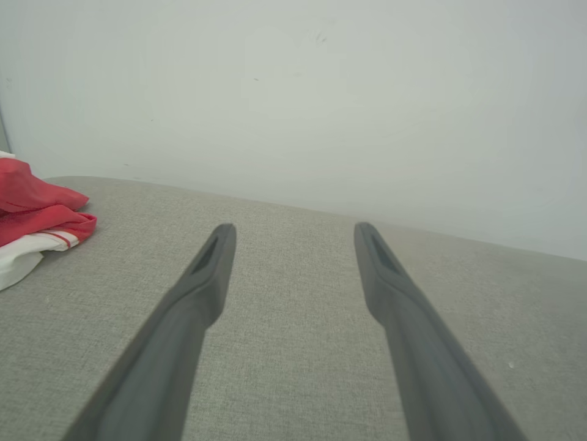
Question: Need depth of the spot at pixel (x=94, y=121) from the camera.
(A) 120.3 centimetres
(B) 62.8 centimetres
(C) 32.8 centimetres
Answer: (B) 62.8 centimetres

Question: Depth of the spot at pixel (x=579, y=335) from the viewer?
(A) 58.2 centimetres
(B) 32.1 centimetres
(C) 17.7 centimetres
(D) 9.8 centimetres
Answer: (B) 32.1 centimetres

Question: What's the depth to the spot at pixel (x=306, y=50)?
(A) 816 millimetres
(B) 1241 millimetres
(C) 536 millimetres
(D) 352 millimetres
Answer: (C) 536 millimetres

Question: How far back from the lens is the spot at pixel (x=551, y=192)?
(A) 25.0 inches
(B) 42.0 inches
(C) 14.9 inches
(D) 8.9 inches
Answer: (A) 25.0 inches

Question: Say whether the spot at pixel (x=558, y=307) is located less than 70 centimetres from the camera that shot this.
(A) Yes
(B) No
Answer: (A) Yes

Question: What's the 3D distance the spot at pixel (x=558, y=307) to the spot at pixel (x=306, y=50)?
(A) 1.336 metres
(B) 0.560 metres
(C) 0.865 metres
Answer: (B) 0.560 metres

